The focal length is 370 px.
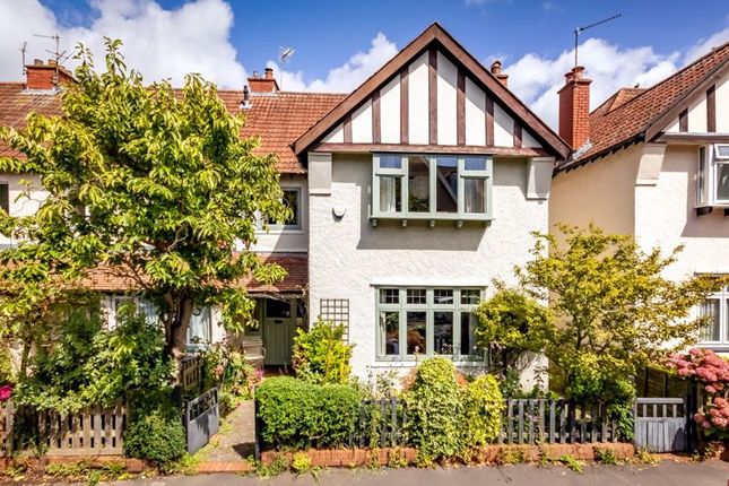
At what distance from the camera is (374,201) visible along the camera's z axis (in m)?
9.67

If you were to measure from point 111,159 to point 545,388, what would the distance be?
11531mm

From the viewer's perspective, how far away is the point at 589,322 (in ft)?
23.5

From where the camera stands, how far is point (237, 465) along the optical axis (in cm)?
689

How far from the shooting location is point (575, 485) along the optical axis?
6.48m

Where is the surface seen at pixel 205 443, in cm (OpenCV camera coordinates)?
(-332, 417, 761)

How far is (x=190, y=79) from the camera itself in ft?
22.7

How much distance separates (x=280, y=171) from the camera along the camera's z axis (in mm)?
11656

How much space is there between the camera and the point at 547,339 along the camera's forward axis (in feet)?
24.9

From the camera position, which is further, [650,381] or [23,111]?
[23,111]

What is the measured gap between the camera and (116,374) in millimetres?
6785

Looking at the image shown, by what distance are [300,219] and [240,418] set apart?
6031mm

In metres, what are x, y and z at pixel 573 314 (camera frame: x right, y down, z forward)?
(4.18, 1.43, 7.31)

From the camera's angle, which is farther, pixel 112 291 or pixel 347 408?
pixel 112 291

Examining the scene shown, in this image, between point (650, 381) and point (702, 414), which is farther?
point (650, 381)

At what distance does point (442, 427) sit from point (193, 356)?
6212mm

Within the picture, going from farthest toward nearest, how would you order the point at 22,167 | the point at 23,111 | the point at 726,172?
the point at 23,111
the point at 726,172
the point at 22,167

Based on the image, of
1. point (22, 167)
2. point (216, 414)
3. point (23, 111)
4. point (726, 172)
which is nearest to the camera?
point (22, 167)

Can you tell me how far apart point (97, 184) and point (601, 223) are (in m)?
13.3

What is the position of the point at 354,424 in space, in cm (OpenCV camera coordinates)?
(-20, 349, 703)

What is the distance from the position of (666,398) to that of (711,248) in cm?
516

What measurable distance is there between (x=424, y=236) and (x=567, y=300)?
3.93 metres

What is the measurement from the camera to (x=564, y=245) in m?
13.1
